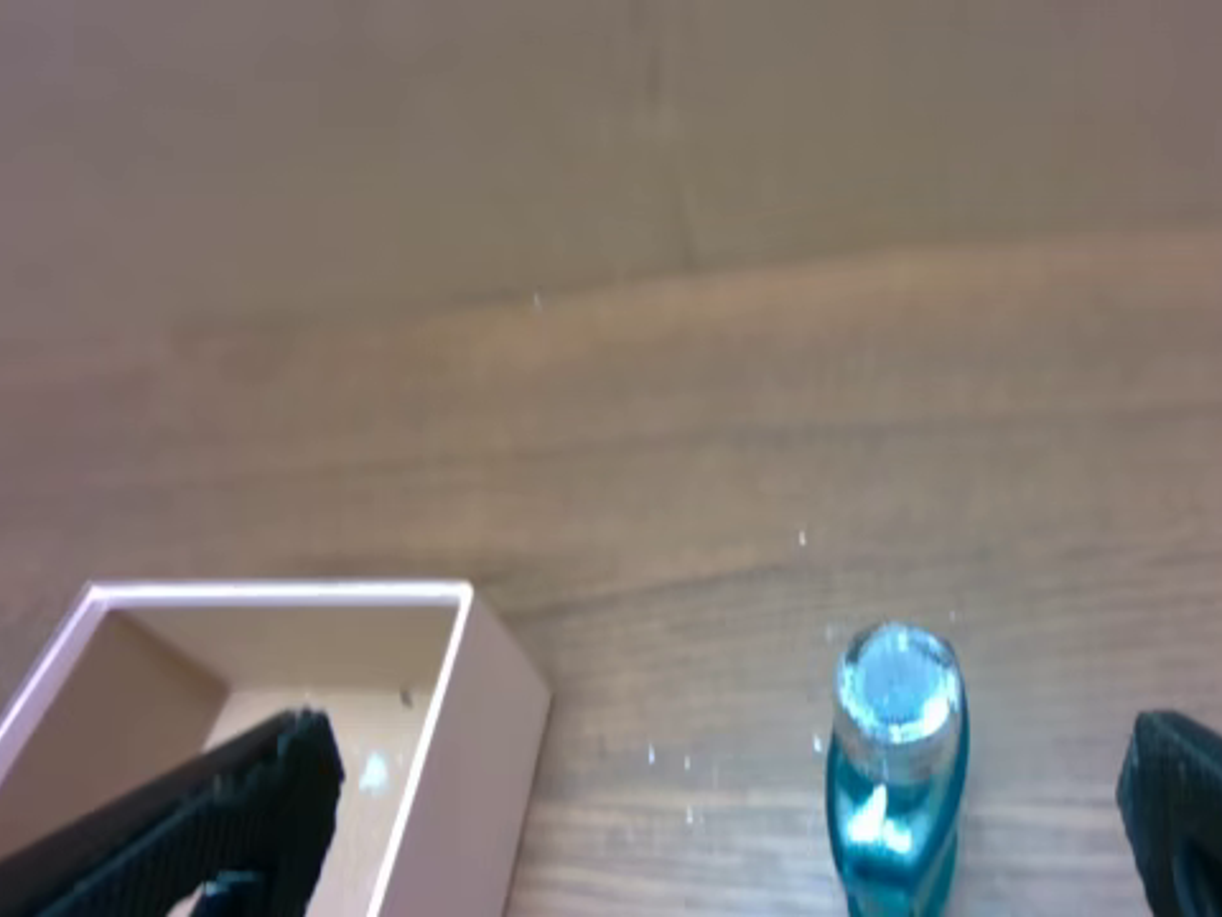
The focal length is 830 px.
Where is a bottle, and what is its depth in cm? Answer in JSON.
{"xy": [897, 750], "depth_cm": 19.6}
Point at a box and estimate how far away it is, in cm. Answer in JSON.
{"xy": [179, 661], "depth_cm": 40.5}
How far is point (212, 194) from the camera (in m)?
0.57
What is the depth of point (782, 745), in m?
0.37
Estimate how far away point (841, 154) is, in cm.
52.4
